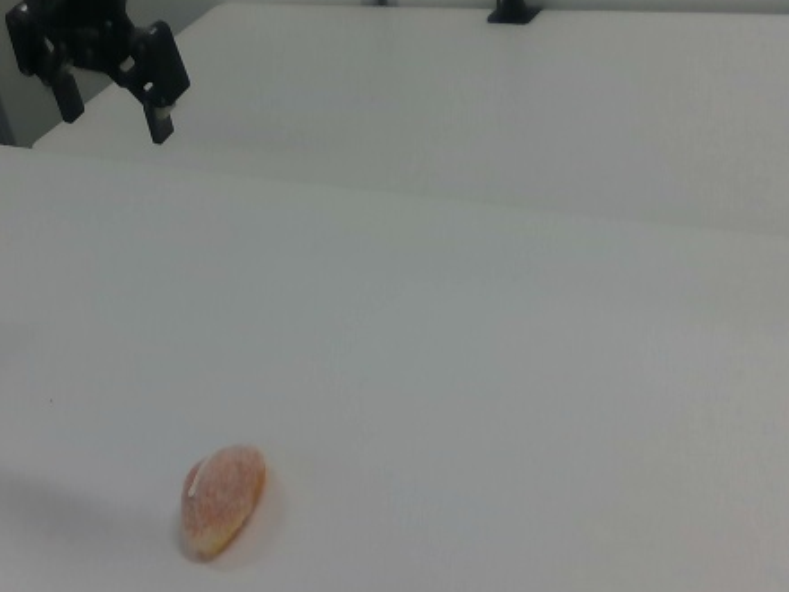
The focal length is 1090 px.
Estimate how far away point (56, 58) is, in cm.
85.1
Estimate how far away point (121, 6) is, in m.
0.81
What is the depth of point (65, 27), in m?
0.79
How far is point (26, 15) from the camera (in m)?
0.85
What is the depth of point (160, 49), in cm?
80.8
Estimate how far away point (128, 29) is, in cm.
81.5
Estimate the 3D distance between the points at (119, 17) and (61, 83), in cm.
11.0
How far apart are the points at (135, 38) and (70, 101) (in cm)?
12.2
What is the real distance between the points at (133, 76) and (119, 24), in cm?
4.3
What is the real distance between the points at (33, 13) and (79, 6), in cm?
4.1
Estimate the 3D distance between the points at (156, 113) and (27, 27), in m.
0.12
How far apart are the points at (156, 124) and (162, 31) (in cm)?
8.3
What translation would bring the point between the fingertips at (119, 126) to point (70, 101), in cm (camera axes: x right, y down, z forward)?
-4.1, -2.2, 0.8
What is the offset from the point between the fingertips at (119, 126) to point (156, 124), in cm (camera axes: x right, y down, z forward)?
3.6, 0.3, -3.9
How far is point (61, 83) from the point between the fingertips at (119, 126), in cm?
5.8
